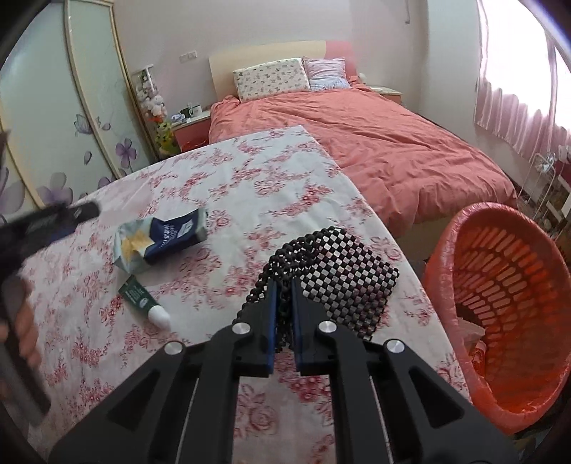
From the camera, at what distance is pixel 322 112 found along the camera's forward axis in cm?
128.8

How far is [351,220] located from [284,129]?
0.269m

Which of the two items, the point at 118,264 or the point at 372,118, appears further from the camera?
the point at 372,118

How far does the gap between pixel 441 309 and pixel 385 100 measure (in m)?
1.877

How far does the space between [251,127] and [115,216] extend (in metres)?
1.090

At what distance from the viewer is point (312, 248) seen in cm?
13.5

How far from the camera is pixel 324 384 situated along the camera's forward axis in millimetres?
108

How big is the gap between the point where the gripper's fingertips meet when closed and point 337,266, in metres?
0.039

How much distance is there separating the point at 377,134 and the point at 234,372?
1.144 metres

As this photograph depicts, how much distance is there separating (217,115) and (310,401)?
1.903 metres

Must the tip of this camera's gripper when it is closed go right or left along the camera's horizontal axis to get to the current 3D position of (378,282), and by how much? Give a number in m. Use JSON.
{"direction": "right", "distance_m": 0.064}

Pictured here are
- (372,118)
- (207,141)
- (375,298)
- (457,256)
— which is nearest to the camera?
(375,298)

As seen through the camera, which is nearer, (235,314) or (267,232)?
(235,314)

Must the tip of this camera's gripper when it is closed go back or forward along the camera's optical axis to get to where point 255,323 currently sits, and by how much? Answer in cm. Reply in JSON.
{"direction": "back", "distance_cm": 4.5}

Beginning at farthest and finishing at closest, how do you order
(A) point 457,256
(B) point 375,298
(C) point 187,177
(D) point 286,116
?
(D) point 286,116 > (C) point 187,177 > (A) point 457,256 > (B) point 375,298

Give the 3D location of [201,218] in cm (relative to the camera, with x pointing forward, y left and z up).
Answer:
(19.2, 7.6, 1.3)

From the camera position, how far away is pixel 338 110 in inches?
50.73

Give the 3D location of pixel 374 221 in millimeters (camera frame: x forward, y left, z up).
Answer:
(193, -84, 11)

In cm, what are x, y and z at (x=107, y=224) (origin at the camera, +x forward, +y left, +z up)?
(25.7, 27.1, 1.4)

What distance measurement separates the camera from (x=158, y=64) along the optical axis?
4.765ft

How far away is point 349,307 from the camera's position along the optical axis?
0.428 feet

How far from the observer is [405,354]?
60mm

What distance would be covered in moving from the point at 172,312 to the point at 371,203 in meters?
0.570

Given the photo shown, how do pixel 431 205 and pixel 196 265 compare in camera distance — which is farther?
pixel 431 205

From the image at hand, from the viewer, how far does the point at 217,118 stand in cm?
152.3

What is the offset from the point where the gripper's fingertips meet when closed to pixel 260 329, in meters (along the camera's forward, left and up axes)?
(-0.049, 0.011, -0.001)

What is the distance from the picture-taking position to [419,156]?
736 mm
